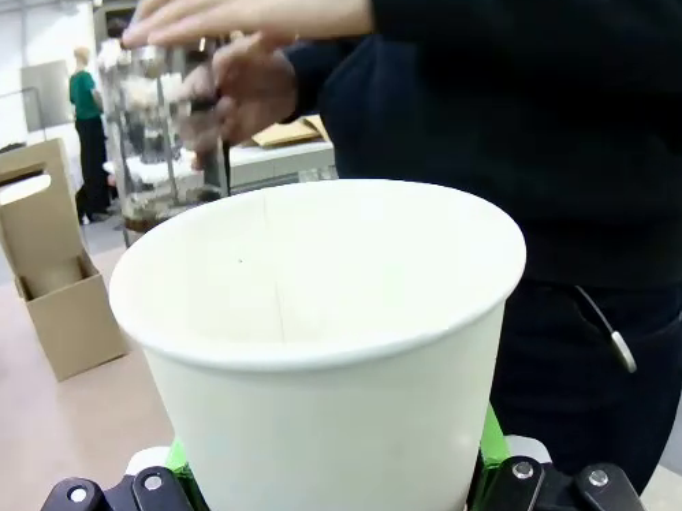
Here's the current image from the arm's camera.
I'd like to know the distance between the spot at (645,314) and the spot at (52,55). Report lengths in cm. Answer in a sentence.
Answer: The actual distance between the spot at (645,314) and the spot at (52,55) is close to 657.4 cm.
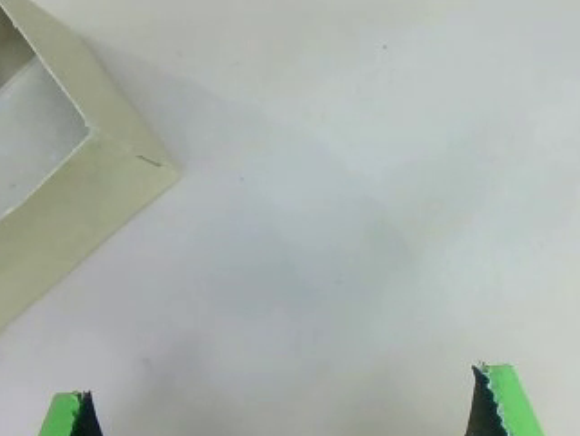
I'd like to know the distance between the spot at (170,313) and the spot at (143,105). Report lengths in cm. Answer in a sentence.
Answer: The actual distance between the spot at (170,313) and the spot at (143,105) is close to 8.4 cm.
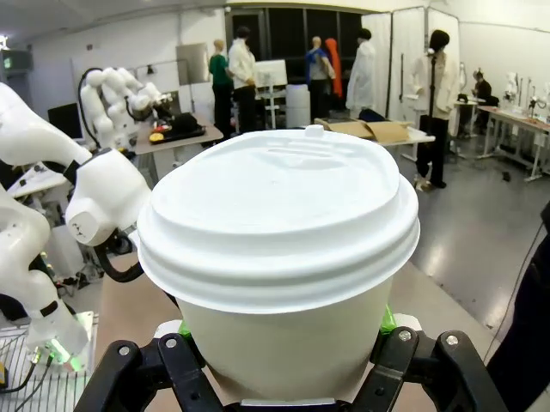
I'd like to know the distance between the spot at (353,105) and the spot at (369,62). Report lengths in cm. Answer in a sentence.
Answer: The actual distance between the spot at (353,105) and the spot at (369,62) is close to 57.6 cm.
